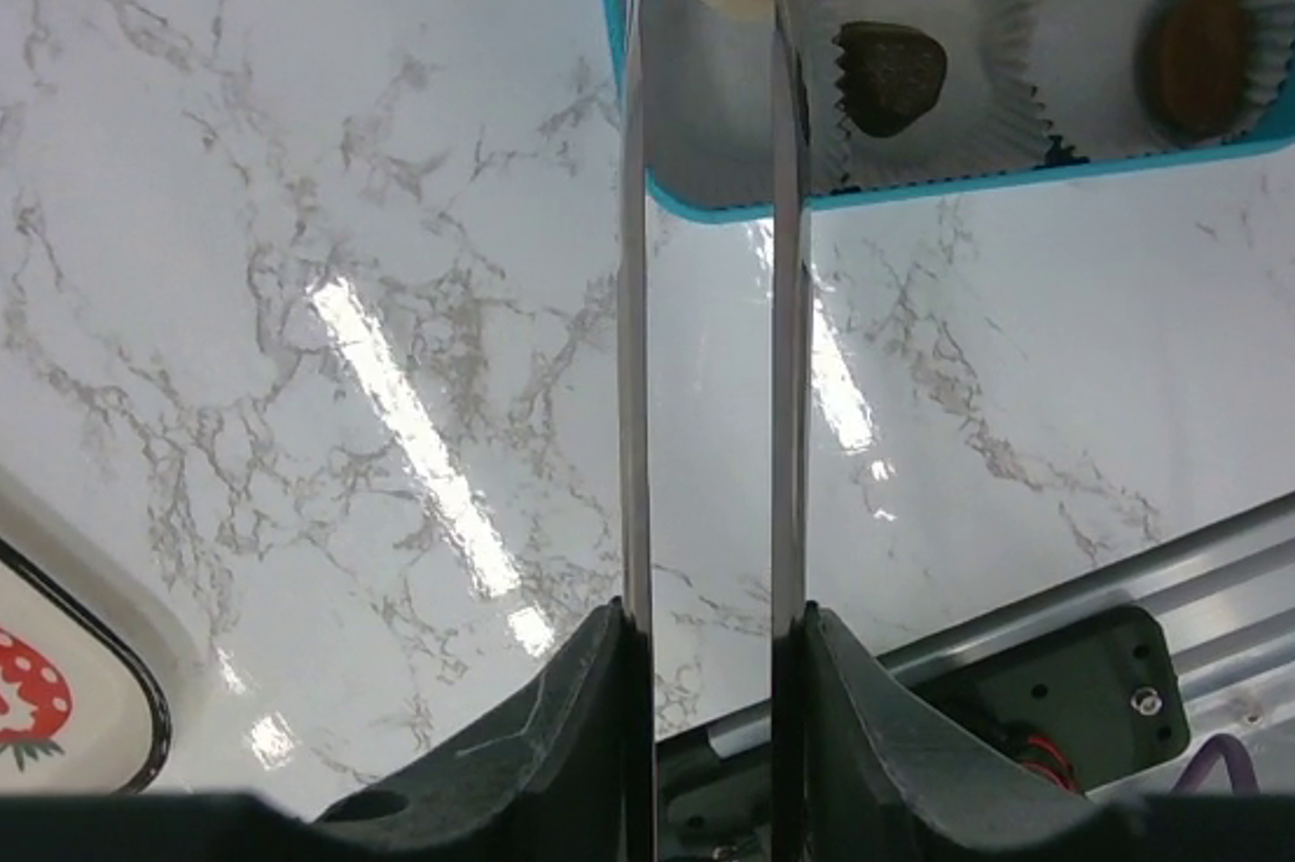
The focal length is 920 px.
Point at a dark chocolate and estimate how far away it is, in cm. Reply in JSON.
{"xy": [889, 71], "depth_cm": 25.4}
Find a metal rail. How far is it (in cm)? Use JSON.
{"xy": [1291, 566], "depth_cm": 33.9}
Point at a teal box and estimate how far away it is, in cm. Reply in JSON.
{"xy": [1010, 181], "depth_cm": 23.2}
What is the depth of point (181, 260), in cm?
27.7
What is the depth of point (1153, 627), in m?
0.337
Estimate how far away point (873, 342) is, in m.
0.299
